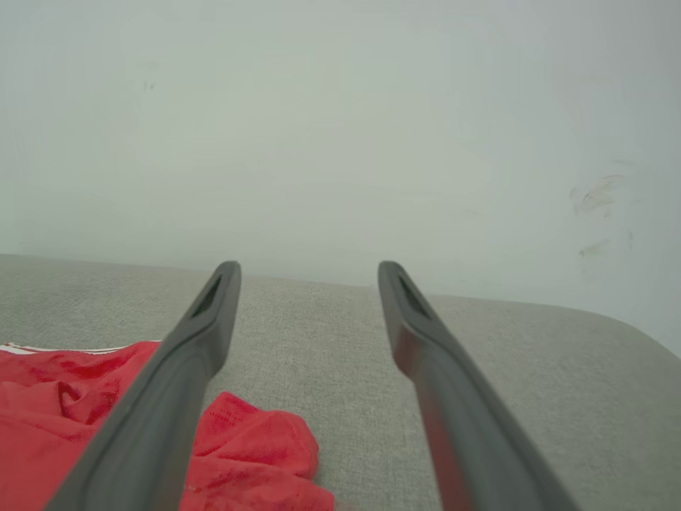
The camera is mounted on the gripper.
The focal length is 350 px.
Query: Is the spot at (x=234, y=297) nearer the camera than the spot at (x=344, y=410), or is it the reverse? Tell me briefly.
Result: Going with the spot at (x=234, y=297).
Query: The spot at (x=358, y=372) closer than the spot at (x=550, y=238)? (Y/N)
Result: Y
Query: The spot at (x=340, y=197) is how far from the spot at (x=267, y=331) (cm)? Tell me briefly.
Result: Approximately 31.8 centimetres.
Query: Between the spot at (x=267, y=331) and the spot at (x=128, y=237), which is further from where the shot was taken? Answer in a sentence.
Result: The spot at (x=128, y=237) is more distant.
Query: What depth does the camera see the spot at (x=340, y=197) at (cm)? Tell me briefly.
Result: Estimated at 59.8 centimetres.
